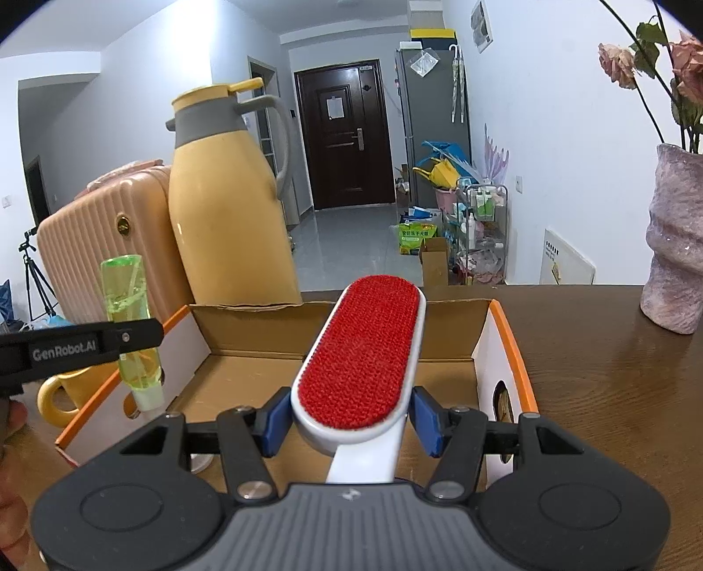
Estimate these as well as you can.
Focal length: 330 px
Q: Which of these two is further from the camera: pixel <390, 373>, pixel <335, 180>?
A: Pixel <335, 180>
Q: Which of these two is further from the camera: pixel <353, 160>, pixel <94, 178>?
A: Pixel <353, 160>
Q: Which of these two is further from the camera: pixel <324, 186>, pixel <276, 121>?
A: Pixel <324, 186>
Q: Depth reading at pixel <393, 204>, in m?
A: Approximately 4.16 m
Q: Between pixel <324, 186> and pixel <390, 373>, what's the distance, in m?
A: Approximately 4.56 m
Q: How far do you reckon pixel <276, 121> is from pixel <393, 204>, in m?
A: Approximately 1.87 m
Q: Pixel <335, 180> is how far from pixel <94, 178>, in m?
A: Approximately 3.10 m
